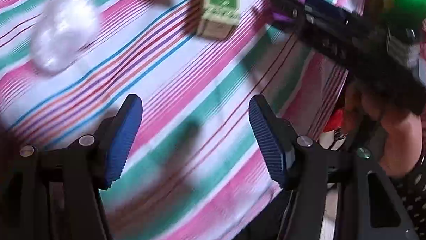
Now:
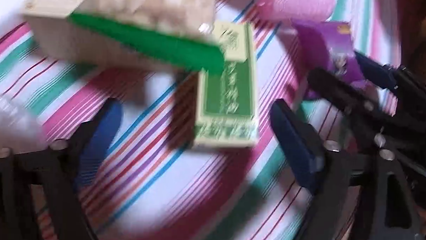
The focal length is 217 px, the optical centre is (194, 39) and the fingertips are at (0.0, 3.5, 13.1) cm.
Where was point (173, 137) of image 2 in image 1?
[187, 26]
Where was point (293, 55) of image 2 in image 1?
out of view
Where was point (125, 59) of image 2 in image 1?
out of view
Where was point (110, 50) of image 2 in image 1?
out of view
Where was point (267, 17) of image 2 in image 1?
out of view
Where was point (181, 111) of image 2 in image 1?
[192, 12]
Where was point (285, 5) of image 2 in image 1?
out of view
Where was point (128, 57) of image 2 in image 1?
out of view
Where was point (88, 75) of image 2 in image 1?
out of view
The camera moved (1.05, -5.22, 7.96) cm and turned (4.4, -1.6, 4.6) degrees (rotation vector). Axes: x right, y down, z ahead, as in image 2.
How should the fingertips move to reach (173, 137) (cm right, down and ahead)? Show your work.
In image 1: (187, 26)
Lens distortion: small
Without the rotation = (187, 26) rotated by (-4.4, 1.6, -4.6) degrees = (193, 43)
Shift in y = 43 - 137 = -94 px
Pixels from centre = 43 - 39 = 4 px
Depth = (focal length × move down - pixels from centre × move ahead) / shift = (217 × (-5.22) - 4 × 7.96) / (-94) = (-1132.74 - 31.84) / (-94) = -1164.58 / (-94) = 12.4 cm
Right of the camera ≈ -1.3 cm
Down from the camera ≈ 5.9 cm
From the fingertips = (right, down, depth) - fingertips = (-1.3, 5.9, 12.4) - (0.0, 3.5, 13.1) = (-1.3, 2.4, -0.7) cm
Is that point where the fingertips would close? no
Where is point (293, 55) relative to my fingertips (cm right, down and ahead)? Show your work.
In image 1: out of view, so can't triangulate
Depth ≈ 15.9 cm
Right of the camera ≈ 7.9 cm
Down from the camera ≈ 1.2 cm
From the fingertips = (right, down, depth) - fingertips = (7.9, 1.2, 15.9) - (0.0, 3.5, 13.1) = (7.9, -2.3, 2.8) cm
Is that point where the fingertips would close? no
